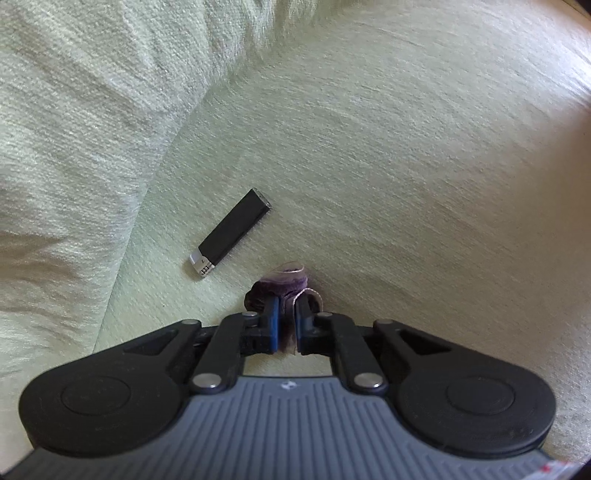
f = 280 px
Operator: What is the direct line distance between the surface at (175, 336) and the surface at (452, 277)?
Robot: Estimated: 0.142 m.
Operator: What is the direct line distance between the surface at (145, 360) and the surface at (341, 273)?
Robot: Estimated: 0.117 m.
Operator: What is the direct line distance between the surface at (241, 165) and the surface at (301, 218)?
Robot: Estimated: 0.064 m.
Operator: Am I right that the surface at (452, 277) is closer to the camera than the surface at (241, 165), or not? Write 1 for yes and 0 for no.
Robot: 1
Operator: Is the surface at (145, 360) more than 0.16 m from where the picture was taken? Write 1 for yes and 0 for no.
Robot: 0
